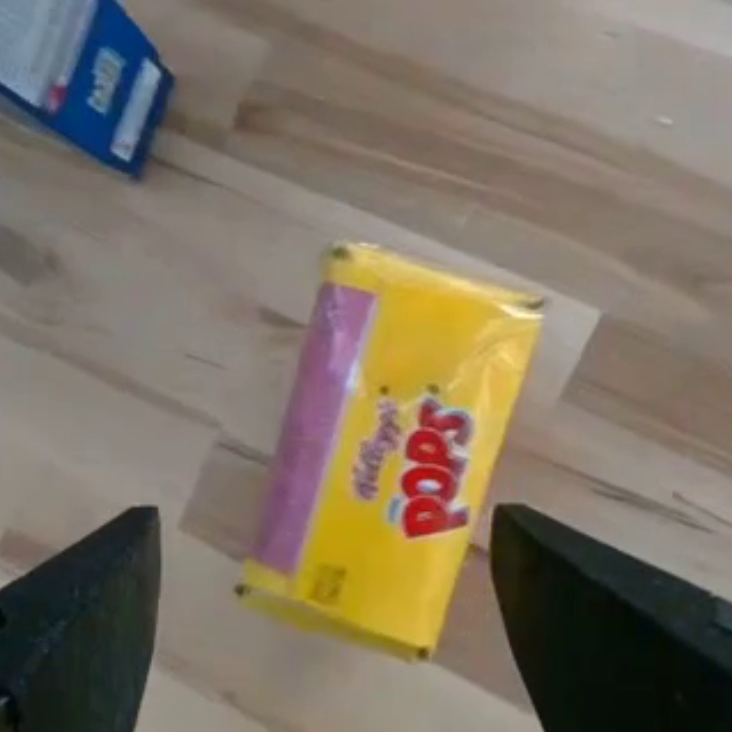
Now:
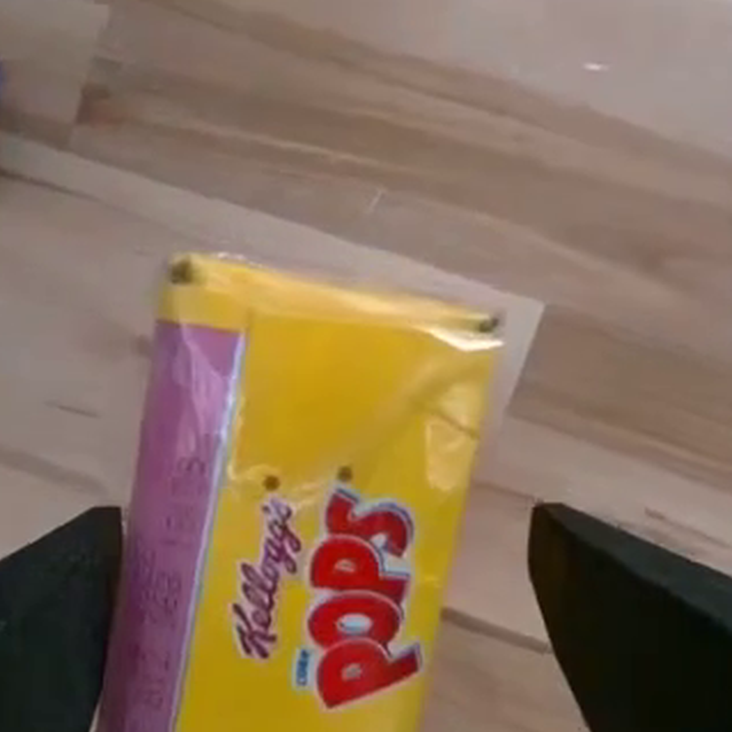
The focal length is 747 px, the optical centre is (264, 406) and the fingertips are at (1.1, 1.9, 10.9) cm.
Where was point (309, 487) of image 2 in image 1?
[408, 395]
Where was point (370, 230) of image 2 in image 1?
[461, 237]
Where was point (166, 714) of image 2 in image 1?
[301, 532]
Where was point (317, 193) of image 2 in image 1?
[421, 204]
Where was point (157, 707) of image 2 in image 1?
[295, 528]
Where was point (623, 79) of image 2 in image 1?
[685, 132]
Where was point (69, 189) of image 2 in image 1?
[219, 183]
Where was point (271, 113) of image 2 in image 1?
[390, 136]
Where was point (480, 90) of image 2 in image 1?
[564, 131]
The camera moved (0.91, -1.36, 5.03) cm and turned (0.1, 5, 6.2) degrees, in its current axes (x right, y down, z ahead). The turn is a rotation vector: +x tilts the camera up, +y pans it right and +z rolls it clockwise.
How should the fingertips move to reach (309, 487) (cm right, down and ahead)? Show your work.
In image 1: (408, 395)
Lens distortion: small
With the camera's turn undone = (408, 395) rotated by (-0.1, -5, -6.2) degrees = (340, 385)
Shift in y = 385 - 487 = -102 px
Pixels from centre = 385 - 406 = -21 px
Depth = (focal length · move down - pixels from centre · move ahead) / shift = (747 · (-1.36) - (-21) · 5.03) / (-102) = (-1015.92 - (-105.63)) / (-102) = -910.29 / (-102) = 8.9 cm
Right of the camera = (x - centre x) · depth / focal length = (309 - 264) · 8.9 / 747 = 0.5 cm
Down from the camera = (y - centre y) · depth / focal length = (487 - 406) · 8.9 / 747 = 1.0 cm
From the fingertips = (right, down, depth) - fingertips = (0.5, 1.0, 8.9) - (1.1, 1.9, 10.9) = (-0.6, -0.9, -2.0) cm
Between the fingers? maybe
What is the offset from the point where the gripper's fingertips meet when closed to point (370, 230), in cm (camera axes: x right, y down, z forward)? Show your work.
In image 1: (461, 237)
Lens distortion: small
With the camera's turn undone = (461, 237) rotated by (-0.1, -5, -6.2) degrees = (374, 225)
Shift in y = 225 - 230 = -5 px, too small to triangulate
Estimated depth ≈ 20.7 cm
Right of the camera = (x - centre x) · depth / focal length = (370 - 264) · 20.7 / 747 = 2.9 cm
Down from the camera = (y - centre y) · depth / focal length = (230 - 406) · 20.7 / 747 = -4.9 cm
From the fingertips = (right, down, depth) - fingertips = (2.9, -4.9, 20.7) - (1.1, 1.9, 10.9) = (1.8, -6.8, 9.8) cm
Between the fingers? no
